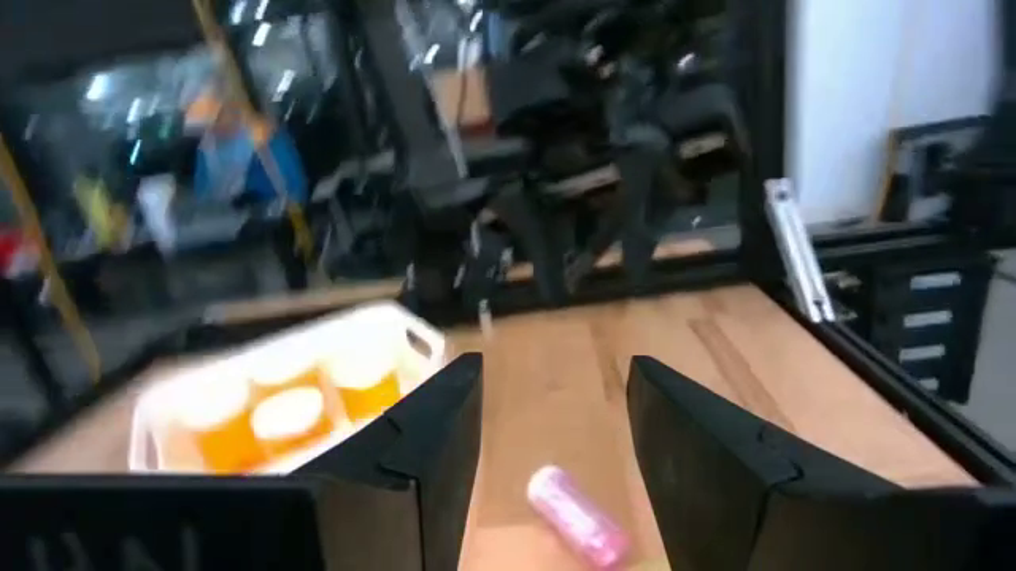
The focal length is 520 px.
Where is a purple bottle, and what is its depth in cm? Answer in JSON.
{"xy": [573, 511], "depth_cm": 28.4}
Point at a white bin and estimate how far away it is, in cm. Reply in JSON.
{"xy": [286, 403], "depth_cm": 34.0}
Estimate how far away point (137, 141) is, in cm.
216.2
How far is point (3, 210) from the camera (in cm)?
185.0
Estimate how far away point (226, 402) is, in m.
0.361
